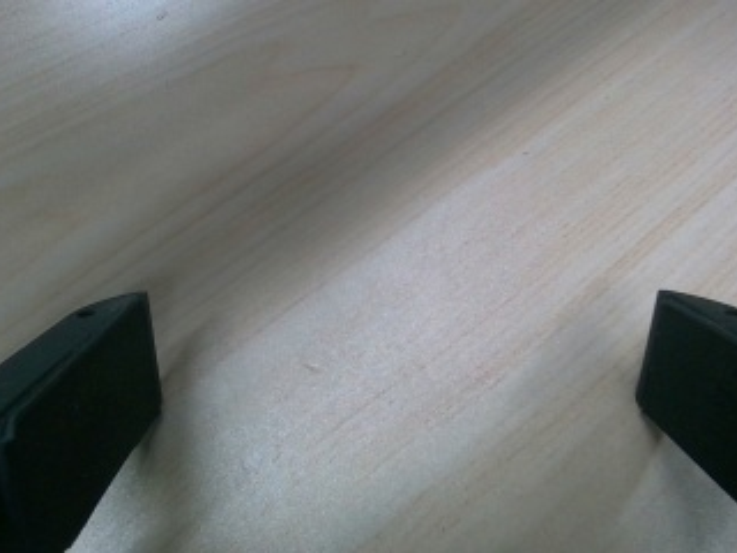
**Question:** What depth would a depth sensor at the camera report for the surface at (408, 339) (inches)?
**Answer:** Approximately 4.9 in.

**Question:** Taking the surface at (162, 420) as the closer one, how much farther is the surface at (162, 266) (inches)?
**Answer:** Approximately 1.2 in.

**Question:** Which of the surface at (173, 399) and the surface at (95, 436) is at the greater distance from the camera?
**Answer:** The surface at (173, 399).

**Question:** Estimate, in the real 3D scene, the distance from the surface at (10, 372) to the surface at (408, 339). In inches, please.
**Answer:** Approximately 3.3 in.

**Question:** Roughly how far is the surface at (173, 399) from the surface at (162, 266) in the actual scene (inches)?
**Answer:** Approximately 1.4 in.

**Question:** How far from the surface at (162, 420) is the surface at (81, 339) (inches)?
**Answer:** Approximately 1.2 in.

